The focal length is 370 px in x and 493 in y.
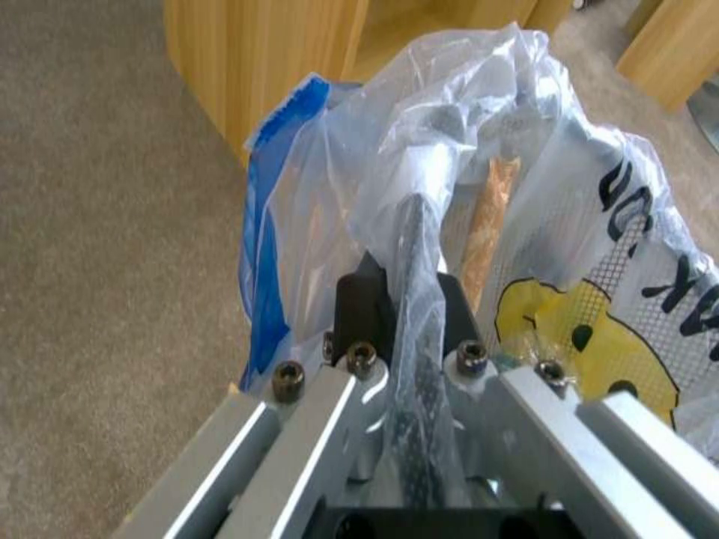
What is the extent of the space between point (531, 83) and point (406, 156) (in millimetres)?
71

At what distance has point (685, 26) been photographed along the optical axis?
3.465 feet

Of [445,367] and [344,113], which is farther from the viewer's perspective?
[344,113]

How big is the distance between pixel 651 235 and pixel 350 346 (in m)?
0.18

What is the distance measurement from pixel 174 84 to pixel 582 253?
65.8cm

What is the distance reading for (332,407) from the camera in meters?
0.08

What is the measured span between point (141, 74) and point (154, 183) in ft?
0.60

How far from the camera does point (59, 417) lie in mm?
397

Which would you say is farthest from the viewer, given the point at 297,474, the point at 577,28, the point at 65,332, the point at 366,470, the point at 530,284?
the point at 577,28

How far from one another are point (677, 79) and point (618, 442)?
4.936ft

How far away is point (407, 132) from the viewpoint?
122 millimetres

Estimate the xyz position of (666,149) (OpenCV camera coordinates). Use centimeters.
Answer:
(92.8, -26.9, 106.8)

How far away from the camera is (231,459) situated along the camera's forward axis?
0.07 m

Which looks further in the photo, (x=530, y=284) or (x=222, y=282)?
(x=222, y=282)

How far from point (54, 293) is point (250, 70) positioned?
32.2 centimetres

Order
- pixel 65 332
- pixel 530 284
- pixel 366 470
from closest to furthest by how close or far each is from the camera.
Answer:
1. pixel 366 470
2. pixel 530 284
3. pixel 65 332

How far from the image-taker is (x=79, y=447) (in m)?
0.39

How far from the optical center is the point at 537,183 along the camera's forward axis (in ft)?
0.60

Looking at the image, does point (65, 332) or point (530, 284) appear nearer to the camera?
point (530, 284)

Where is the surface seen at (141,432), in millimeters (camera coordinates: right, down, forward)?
(-246, 140, 413)

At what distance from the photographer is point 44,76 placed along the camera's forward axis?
1.854ft

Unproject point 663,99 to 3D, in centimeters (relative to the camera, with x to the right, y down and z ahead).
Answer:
(101.0, -41.7, 117.5)

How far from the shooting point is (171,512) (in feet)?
0.20
